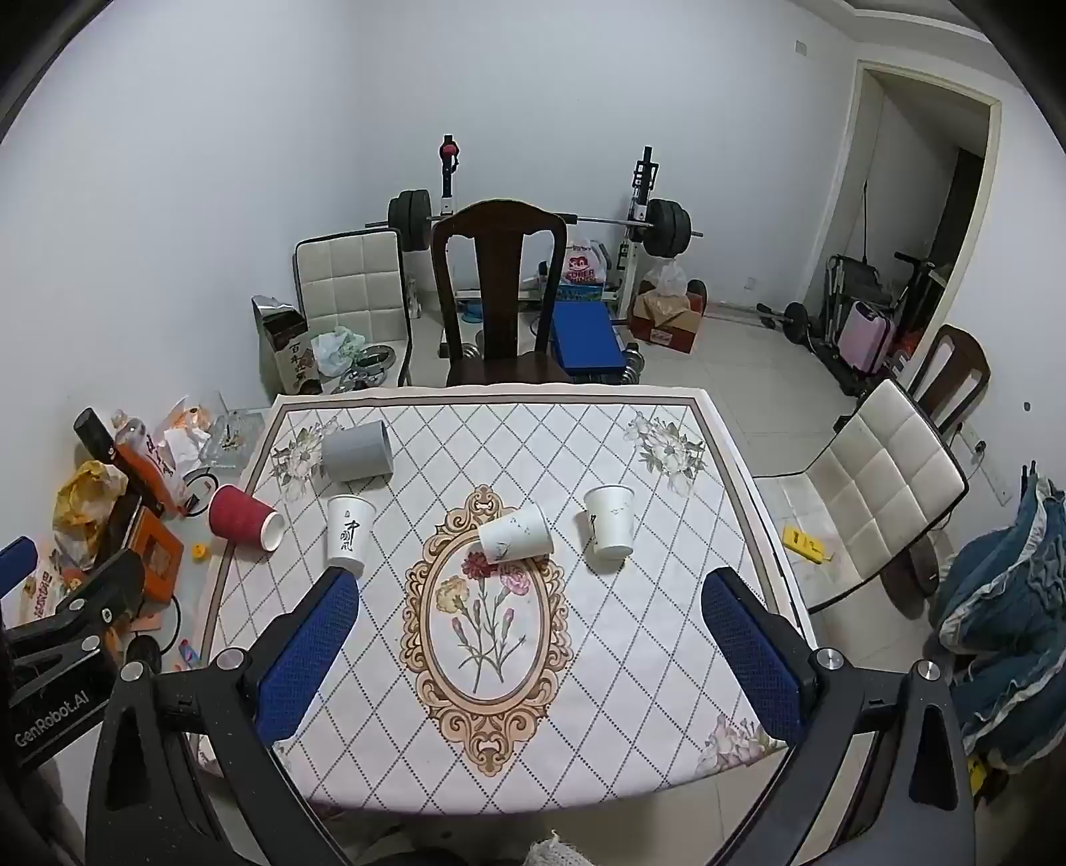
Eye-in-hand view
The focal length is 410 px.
**If a cloth is pulled across the picture starting from the left edge, which gets covered first: the white printed cup located at (350,515) or the white paper cup located at (608,506)?**
the white printed cup

**To give the white printed cup located at (350,515) more sideways clearance from the white paper cup located at (608,506), which way should the white printed cup located at (350,515) be slid in the image, right or left?**
left

